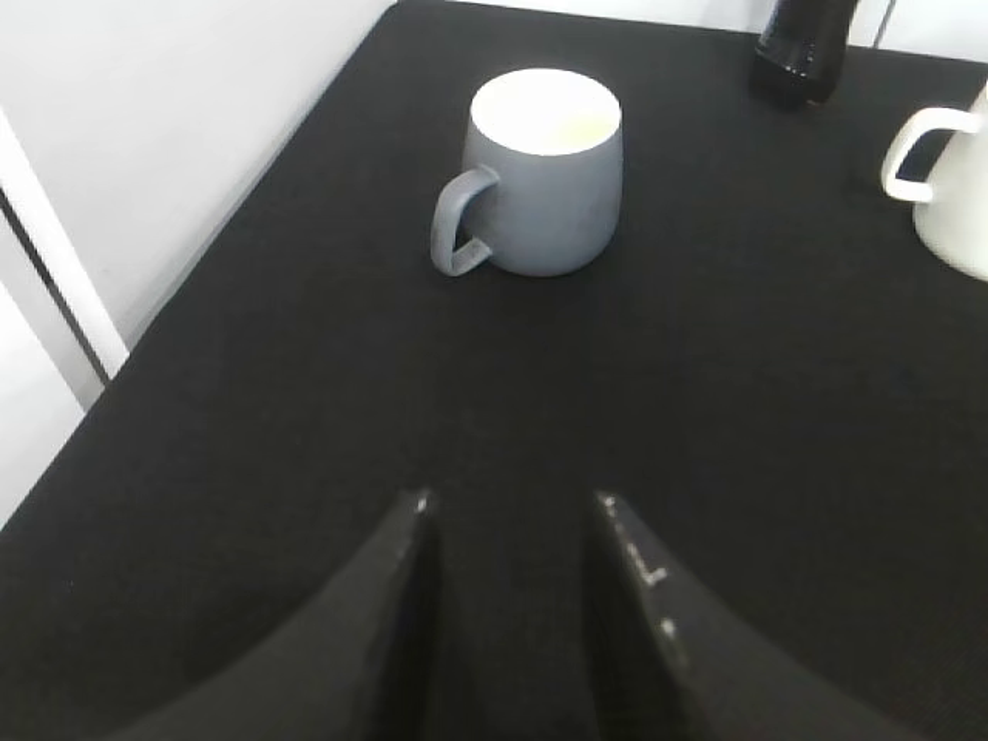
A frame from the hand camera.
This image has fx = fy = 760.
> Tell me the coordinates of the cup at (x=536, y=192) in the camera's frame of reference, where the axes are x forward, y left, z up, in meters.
[0.371, -0.021, 0.075]
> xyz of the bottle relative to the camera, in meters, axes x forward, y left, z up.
[0.519, -0.207, 0.202]
